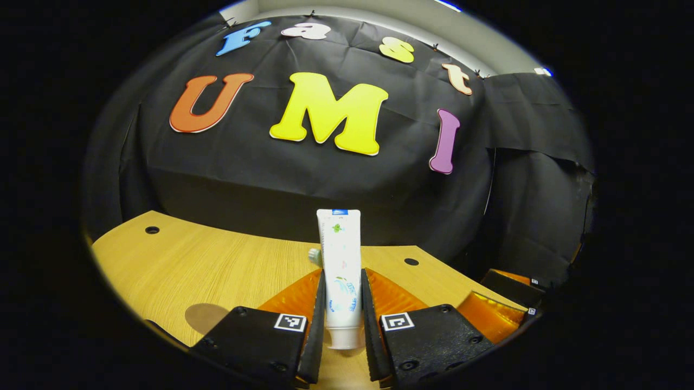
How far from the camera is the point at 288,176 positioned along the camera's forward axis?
18.81 inches

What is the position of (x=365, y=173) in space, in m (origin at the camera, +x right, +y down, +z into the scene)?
(0.064, -0.093, 0.537)

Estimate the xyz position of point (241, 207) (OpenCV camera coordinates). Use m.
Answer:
(-0.304, 0.028, 0.445)

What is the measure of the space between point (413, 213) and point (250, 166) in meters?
0.586

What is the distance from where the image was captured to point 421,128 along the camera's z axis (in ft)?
1.813

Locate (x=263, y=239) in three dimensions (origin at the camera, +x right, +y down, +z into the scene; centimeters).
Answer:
(-24.5, 13.6, 47.1)

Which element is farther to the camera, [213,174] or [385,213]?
[385,213]

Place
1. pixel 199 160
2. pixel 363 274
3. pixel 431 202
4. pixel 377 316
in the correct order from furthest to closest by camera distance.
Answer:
pixel 431 202 > pixel 199 160 > pixel 363 274 > pixel 377 316

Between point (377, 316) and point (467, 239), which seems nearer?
point (377, 316)

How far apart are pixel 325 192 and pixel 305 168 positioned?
0.329 feet

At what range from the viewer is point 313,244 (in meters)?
0.526

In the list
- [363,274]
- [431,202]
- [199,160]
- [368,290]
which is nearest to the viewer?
[368,290]

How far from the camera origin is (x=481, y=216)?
28.17 inches

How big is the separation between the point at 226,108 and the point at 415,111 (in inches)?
26.38

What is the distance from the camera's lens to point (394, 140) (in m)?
0.551

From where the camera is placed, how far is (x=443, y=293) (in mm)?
330

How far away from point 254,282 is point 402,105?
2.506 feet

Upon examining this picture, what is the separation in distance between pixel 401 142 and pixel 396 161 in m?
0.086

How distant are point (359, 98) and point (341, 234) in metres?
0.568

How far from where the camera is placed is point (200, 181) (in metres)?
0.385

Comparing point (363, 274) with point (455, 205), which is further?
point (455, 205)

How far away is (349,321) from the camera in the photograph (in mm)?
96

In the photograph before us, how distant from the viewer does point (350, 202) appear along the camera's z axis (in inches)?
21.07
